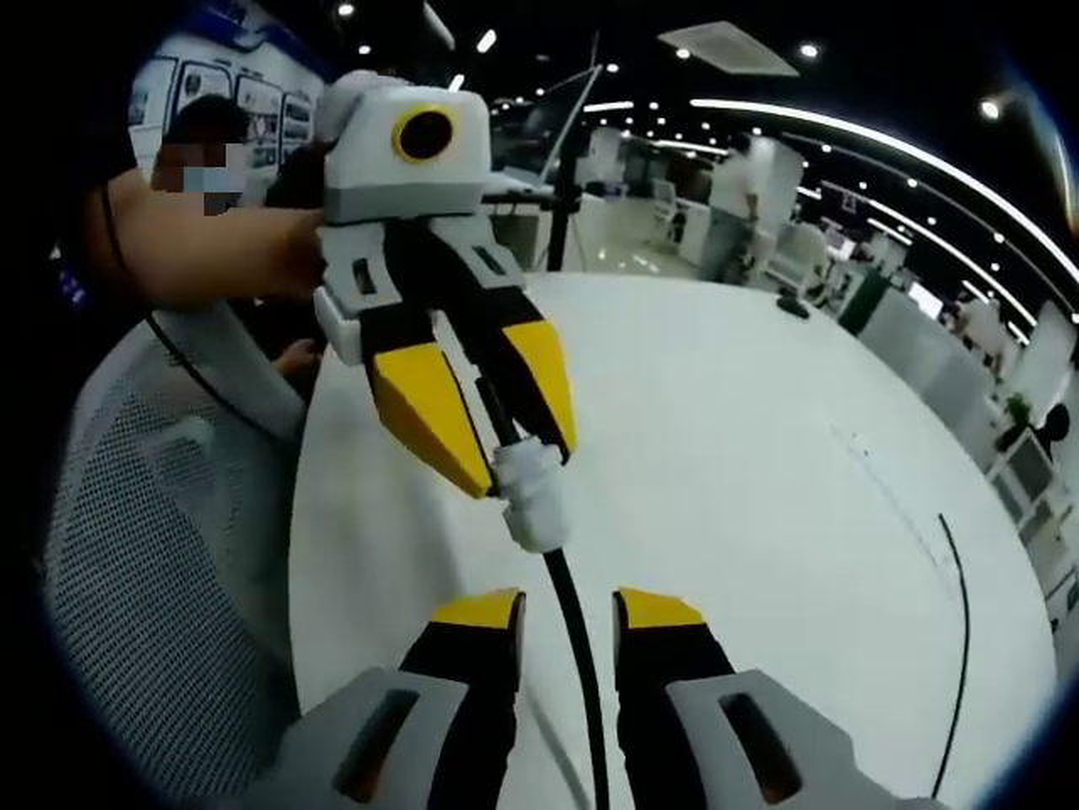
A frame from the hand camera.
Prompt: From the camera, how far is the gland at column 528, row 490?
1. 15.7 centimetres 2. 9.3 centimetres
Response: 2. 9.3 centimetres

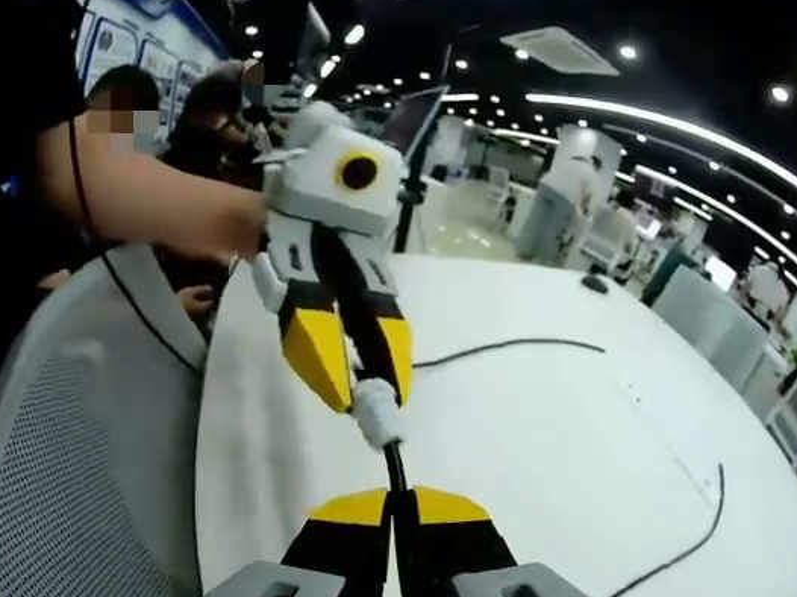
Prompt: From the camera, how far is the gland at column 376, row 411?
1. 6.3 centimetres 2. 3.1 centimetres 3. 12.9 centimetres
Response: 3. 12.9 centimetres

